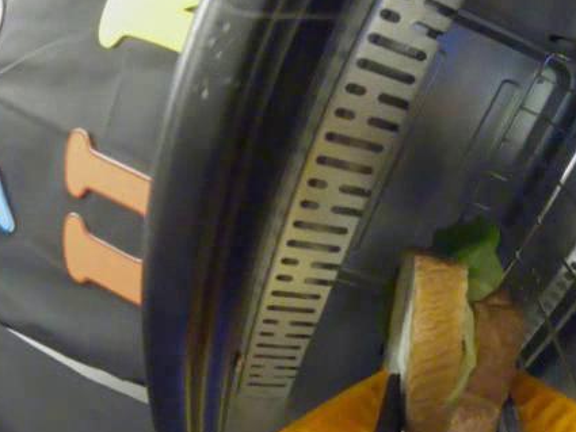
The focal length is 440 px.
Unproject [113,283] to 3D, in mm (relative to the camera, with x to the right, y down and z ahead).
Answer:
(-315, 129, 728)

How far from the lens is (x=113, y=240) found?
693 mm

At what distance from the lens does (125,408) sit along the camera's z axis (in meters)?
0.76

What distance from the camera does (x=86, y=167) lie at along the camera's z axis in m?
0.67

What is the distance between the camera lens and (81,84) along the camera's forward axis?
2.085 feet

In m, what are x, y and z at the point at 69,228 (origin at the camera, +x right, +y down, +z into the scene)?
(-0.401, 0.025, 0.728)

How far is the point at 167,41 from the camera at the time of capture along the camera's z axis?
553 millimetres

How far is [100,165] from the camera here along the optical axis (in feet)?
2.15

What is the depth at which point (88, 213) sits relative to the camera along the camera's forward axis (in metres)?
0.70

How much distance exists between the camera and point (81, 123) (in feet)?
2.14

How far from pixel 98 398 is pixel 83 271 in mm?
295

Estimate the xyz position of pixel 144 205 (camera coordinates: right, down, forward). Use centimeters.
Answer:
(-21.9, -1.7, 64.4)

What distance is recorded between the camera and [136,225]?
26.13 inches
